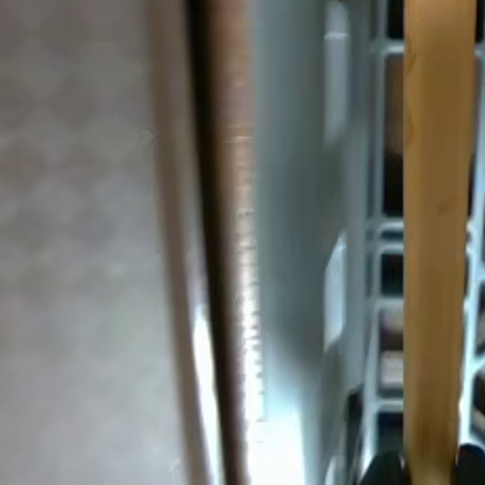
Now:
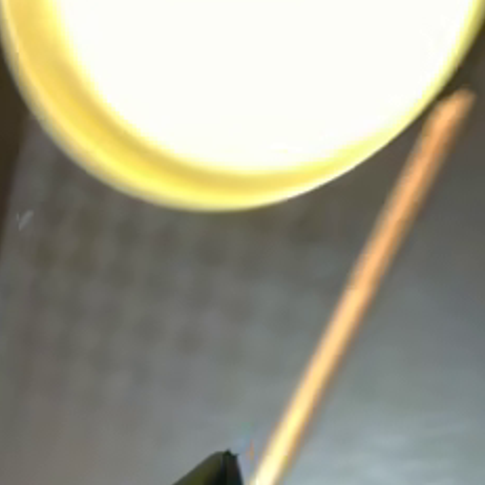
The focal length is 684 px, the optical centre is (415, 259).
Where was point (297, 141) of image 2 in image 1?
out of view
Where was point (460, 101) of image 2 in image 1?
out of view
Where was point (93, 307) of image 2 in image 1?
out of view
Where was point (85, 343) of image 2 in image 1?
out of view
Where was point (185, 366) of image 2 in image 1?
out of view
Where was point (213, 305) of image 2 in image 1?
out of view
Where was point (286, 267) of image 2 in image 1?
out of view
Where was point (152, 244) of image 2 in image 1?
out of view
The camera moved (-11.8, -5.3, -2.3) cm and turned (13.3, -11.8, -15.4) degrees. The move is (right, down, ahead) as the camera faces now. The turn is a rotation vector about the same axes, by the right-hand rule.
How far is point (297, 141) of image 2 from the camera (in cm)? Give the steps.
In image 1: out of view, so can't triangulate
Depth ≈ 24.5 cm
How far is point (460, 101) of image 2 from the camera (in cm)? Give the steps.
In image 1: out of view, so can't triangulate
Depth ≈ 23.7 cm
